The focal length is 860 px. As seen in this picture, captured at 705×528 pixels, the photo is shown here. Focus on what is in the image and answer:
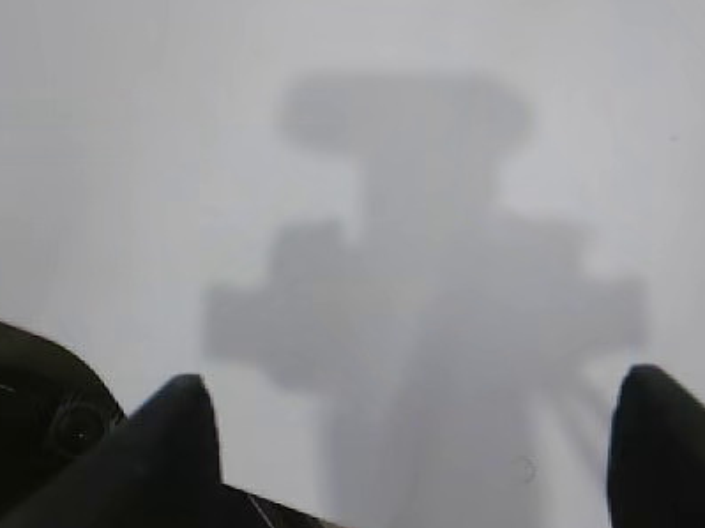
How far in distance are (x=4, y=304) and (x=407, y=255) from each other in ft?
0.448

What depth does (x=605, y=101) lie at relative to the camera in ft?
1.009

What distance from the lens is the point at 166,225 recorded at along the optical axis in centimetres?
30.7

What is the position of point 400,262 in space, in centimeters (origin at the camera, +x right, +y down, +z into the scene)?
(1.7, -0.1, 30.1)

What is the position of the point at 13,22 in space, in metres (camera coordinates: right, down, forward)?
(-0.120, -0.086, 0.322)

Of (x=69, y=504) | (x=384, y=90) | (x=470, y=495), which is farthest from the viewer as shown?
(x=384, y=90)

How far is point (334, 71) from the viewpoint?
0.314 m

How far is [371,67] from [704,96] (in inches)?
4.78

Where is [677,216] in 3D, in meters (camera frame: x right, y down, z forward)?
(0.115, -0.017, 0.299)

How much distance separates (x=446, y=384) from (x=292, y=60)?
128mm

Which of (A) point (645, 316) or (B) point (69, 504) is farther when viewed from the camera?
(A) point (645, 316)

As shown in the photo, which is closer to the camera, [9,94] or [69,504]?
[69,504]

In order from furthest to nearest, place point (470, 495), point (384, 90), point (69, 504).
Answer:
point (384, 90) > point (470, 495) > point (69, 504)

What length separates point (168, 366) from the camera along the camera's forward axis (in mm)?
299

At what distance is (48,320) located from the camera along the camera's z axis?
0.996 ft

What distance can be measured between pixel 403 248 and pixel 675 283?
0.315ft

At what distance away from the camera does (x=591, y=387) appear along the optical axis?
0.291 meters

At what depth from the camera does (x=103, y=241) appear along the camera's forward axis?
307 mm

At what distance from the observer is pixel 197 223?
307 mm

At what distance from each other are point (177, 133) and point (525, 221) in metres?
0.127

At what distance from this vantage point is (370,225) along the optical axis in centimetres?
30.4

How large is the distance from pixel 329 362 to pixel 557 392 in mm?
78

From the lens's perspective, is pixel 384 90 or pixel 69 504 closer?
pixel 69 504
